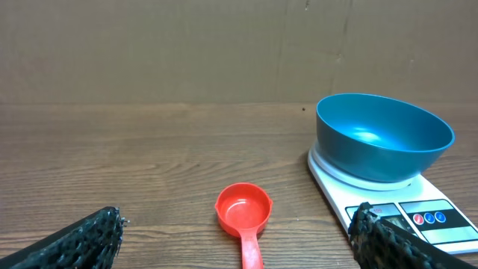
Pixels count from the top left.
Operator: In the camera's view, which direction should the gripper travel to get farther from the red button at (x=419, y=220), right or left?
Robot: left
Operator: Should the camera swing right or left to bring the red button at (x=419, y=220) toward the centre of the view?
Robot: right
